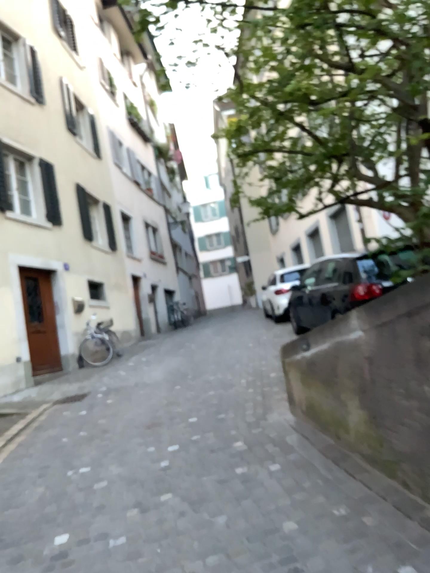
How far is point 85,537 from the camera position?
297 centimetres

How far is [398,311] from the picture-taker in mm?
2814

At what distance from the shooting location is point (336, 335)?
3471 millimetres

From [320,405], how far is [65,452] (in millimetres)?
2478

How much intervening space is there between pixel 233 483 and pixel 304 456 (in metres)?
0.58

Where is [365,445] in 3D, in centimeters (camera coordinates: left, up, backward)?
(-99, -108, -317)

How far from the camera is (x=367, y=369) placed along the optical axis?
3.10m

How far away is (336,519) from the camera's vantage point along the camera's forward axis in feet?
8.63

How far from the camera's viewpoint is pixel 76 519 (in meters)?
3.21

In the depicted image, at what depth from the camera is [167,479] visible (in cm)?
354

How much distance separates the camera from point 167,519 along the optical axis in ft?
9.77

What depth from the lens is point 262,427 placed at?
420 centimetres

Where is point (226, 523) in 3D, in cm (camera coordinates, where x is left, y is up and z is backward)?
(-7, -141, -280)

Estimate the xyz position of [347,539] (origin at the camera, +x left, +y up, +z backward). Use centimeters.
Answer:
(-67, -130, -244)
